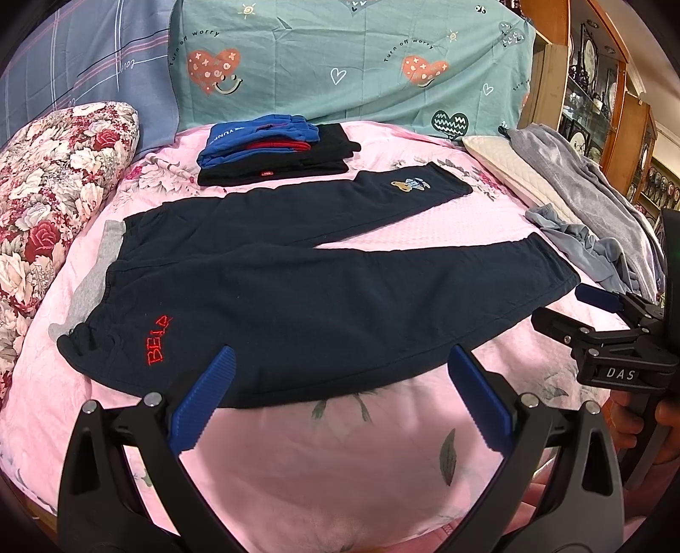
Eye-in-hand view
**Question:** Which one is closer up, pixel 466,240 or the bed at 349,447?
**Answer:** The bed at 349,447 is closer.

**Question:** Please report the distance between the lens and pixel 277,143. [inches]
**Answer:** Roughly 17.1 in.

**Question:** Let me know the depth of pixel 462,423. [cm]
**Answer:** Its depth is about 14.8 cm.

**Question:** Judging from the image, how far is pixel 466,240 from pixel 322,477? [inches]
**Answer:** About 14.2 in apart.

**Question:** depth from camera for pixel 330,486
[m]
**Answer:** 0.115 m or so.

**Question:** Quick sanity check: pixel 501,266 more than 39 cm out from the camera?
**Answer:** nope

